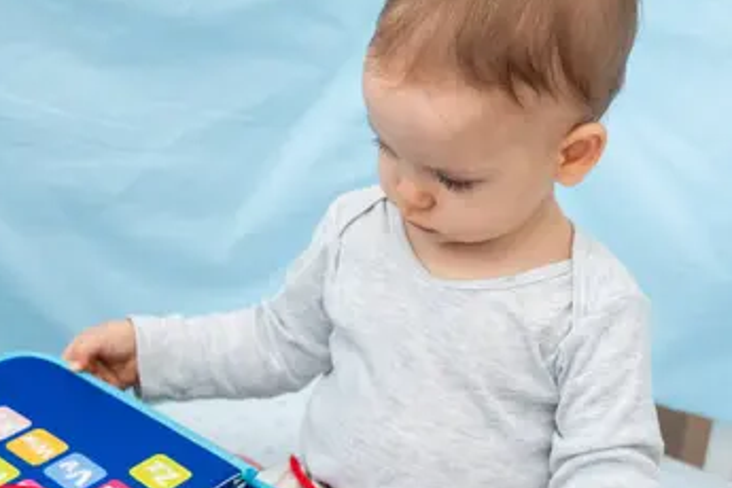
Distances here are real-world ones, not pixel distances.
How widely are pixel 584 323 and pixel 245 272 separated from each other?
16.2 inches

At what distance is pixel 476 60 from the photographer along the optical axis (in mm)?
683

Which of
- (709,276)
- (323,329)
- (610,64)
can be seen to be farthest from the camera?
(709,276)

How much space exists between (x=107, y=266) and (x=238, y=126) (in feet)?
0.49

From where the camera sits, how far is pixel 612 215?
108 centimetres

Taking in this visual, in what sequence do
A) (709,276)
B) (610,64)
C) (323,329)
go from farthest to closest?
(709,276) → (323,329) → (610,64)

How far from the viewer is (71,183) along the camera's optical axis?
1.01m

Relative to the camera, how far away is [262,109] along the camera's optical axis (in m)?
1.09

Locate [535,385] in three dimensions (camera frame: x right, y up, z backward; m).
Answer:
(0.09, -0.08, -0.79)

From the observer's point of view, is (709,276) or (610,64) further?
(709,276)

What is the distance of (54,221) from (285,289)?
22cm

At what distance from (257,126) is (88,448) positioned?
361 mm

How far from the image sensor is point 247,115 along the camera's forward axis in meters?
1.09

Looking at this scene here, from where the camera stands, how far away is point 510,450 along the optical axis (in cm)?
79

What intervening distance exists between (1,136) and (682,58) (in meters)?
0.50

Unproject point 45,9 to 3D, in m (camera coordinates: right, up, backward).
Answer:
(-0.22, 0.16, -0.96)

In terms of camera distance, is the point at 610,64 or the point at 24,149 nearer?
the point at 610,64

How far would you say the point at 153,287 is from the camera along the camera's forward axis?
1.08 metres

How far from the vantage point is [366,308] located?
818 millimetres

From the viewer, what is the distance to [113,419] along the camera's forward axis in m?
0.84

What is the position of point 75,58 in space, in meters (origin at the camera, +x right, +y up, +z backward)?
(-0.21, 0.13, -0.99)

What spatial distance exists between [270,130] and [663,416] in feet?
1.43

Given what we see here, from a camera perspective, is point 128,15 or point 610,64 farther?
point 128,15
